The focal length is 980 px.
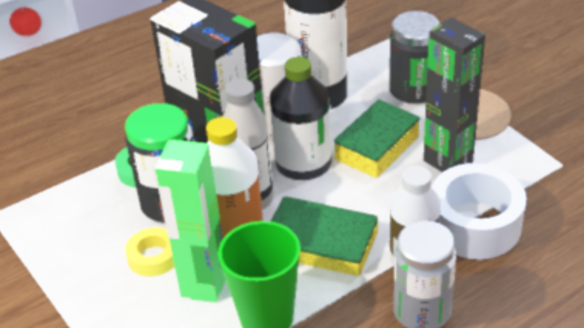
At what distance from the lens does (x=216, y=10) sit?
1.15 m

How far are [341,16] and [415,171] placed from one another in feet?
0.93

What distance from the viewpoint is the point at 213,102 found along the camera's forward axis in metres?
1.15

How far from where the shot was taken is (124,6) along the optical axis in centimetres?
217.4

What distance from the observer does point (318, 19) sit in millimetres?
1192

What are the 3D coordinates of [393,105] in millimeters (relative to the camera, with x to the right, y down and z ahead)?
(129, -74, 1235)

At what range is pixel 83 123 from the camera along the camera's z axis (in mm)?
1295

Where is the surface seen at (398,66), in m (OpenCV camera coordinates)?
(0.136, -0.125, 1.254)

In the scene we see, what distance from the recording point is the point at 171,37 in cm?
113.5

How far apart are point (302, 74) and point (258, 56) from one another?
0.07 meters

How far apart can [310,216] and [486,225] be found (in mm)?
198

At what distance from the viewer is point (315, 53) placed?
4.021 ft

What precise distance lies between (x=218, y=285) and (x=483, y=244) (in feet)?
0.95

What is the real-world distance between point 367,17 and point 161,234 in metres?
0.52

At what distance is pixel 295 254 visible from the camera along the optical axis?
0.98m

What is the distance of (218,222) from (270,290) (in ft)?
0.36

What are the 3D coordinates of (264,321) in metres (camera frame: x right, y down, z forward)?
(-0.027, 0.157, 0.988)

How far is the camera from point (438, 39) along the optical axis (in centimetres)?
107.0
